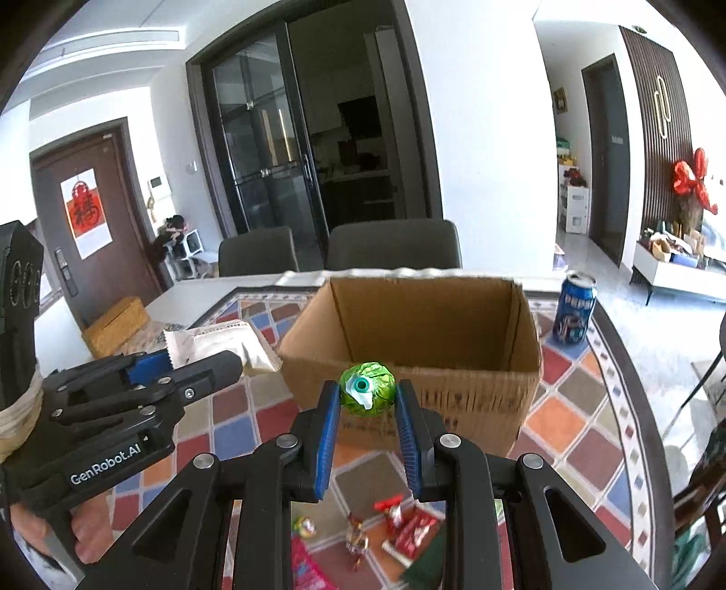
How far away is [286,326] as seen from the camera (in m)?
0.56

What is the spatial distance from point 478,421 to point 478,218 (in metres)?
1.26

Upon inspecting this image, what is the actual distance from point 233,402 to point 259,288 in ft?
1.45

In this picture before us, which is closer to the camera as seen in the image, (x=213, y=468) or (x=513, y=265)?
(x=213, y=468)

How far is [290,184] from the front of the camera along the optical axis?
1.60 metres

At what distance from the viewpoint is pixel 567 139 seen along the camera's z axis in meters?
2.49

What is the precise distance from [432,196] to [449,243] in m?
0.71

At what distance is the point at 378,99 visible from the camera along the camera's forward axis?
1250mm

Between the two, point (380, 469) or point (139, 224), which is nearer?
point (380, 469)

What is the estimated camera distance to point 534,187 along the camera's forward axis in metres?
1.06

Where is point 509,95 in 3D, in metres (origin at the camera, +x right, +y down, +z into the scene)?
(0.641, -0.975, 0.847)

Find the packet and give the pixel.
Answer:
(223, 341)

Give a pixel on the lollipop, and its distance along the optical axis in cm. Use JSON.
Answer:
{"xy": [366, 393], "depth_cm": 11.5}

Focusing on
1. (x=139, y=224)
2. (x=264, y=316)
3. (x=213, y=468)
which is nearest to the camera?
(x=213, y=468)

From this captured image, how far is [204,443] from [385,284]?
1.131 feet

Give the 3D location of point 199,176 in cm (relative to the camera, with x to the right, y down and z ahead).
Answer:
(-122.3, -99.4, 160.5)

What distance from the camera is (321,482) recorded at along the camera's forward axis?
69 millimetres

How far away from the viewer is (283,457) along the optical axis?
71 mm

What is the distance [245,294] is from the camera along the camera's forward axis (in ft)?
2.48
